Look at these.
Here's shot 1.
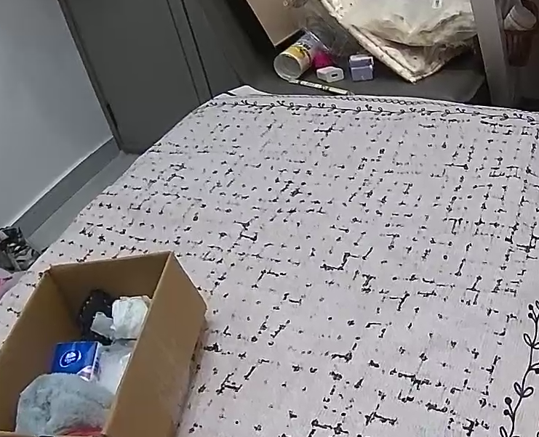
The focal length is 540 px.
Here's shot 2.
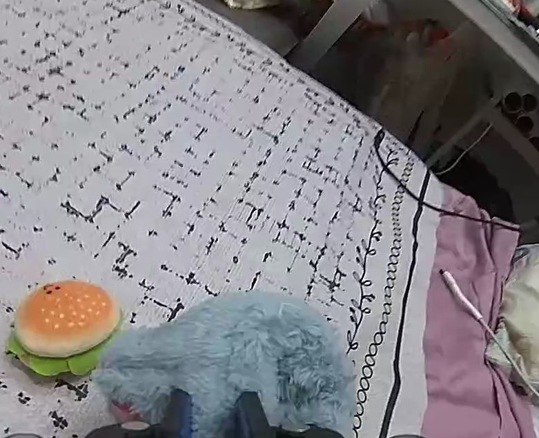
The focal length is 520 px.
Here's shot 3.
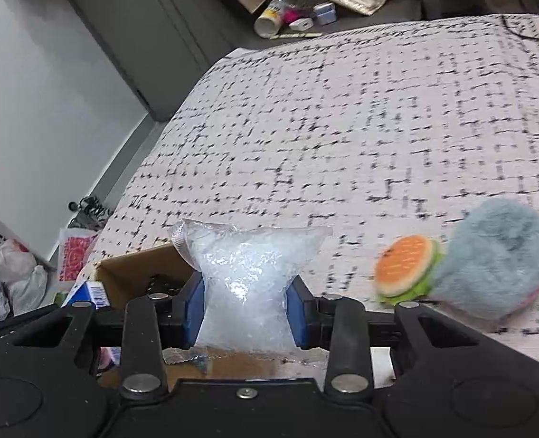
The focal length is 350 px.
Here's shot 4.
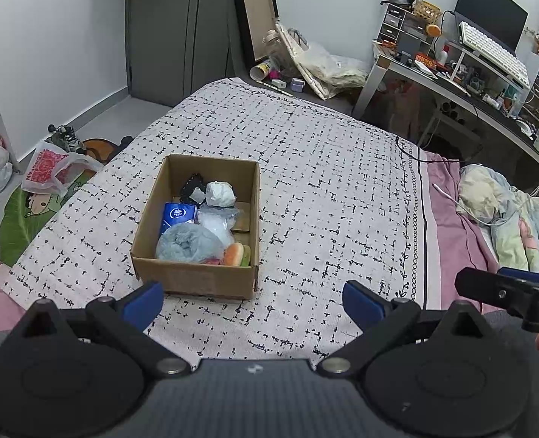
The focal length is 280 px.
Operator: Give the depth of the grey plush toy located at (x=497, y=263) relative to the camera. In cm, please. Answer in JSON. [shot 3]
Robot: {"value_cm": 19.4}
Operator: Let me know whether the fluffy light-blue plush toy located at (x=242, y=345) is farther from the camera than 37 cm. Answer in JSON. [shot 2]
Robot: {"value": false}
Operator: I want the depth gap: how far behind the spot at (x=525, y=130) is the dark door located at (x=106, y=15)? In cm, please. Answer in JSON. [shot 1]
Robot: {"value_cm": 97.9}
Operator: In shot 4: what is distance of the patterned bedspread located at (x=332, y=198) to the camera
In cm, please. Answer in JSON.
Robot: {"value_cm": 54.7}
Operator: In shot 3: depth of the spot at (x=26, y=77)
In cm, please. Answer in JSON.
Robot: {"value_cm": 109.1}
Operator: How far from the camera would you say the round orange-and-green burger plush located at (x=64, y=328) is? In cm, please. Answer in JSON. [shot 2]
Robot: {"value_cm": 22.9}
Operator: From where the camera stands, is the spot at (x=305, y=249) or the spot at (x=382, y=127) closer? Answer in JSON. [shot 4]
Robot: {"value": "spot at (x=305, y=249)"}
